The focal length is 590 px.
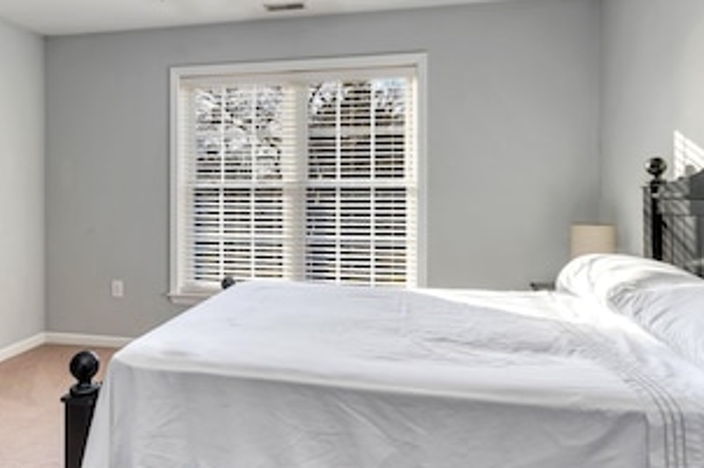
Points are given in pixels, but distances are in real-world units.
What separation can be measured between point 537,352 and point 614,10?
2.77 metres

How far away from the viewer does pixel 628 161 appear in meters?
3.67

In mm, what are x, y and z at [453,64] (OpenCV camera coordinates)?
(642, -1170, 4149)

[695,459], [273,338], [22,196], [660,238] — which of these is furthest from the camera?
[22,196]

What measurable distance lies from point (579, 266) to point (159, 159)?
9.92 feet

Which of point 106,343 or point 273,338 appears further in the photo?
point 106,343

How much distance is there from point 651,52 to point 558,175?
3.35ft

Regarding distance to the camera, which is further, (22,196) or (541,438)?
(22,196)

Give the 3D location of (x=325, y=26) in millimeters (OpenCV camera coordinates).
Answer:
(-232, -1493, 4204)

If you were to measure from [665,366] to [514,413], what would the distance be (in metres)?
0.51

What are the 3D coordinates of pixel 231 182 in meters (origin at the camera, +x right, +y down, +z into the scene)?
(-0.96, -0.40, 4.44)

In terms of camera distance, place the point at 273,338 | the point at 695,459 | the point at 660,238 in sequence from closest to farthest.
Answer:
the point at 695,459, the point at 273,338, the point at 660,238

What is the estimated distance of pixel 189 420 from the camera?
5.08ft

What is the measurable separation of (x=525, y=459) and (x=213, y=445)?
30.0 inches

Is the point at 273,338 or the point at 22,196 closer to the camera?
the point at 273,338

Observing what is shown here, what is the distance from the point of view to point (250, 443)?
1.53 metres

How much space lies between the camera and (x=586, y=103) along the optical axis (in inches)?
161

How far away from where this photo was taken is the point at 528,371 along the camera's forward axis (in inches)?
64.8

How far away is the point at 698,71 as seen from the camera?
2.85 m

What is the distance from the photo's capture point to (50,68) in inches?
174

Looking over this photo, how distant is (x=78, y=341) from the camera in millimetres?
4514

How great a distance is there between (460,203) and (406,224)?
0.40 metres

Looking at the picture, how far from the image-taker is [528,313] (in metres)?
2.46
